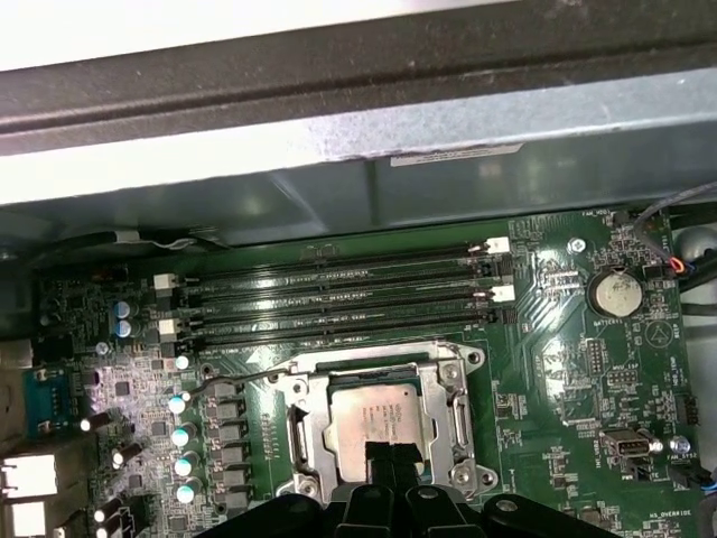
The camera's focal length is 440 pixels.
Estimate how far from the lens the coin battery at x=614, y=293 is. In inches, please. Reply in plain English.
Seen from the camera, the coin battery at x=614, y=293 lies at a depth of 7.7 inches.

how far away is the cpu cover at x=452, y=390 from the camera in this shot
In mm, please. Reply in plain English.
The camera is separated from the cpu cover at x=452, y=390 by 201 millimetres.

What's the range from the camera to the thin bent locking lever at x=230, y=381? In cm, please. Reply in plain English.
The distance between the lens and the thin bent locking lever at x=230, y=381 is 19.5 centimetres.

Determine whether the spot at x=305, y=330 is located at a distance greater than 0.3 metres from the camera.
No.

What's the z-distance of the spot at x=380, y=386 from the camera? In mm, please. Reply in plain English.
The distance from the camera to the spot at x=380, y=386 is 198 millimetres.

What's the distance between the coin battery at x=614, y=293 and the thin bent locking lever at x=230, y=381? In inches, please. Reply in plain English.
The distance separating the coin battery at x=614, y=293 and the thin bent locking lever at x=230, y=381 is roughly 6.9 inches.

